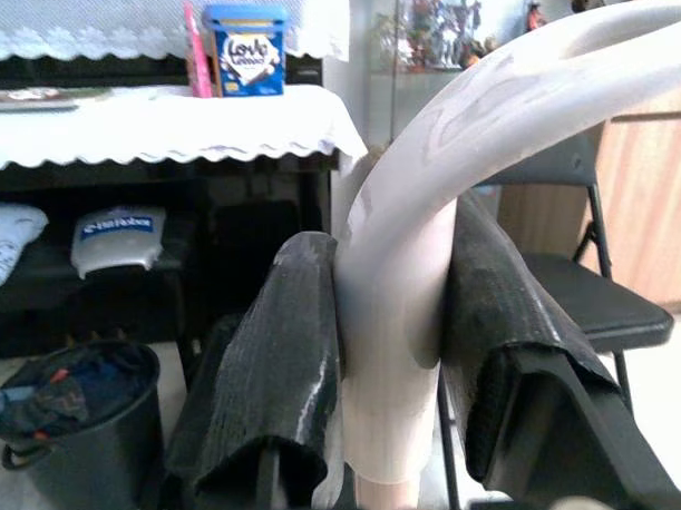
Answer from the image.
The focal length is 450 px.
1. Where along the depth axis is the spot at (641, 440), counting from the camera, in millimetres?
~71 millimetres
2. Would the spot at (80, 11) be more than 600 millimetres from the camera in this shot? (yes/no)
yes
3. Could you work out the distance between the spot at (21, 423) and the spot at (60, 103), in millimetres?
~609 millimetres
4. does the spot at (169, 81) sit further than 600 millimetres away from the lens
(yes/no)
yes
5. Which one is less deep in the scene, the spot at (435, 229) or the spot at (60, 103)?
the spot at (435, 229)
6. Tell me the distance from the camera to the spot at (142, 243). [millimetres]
~937 millimetres
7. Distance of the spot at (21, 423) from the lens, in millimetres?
~810 millimetres
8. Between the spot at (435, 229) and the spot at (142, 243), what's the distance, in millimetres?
~974 millimetres
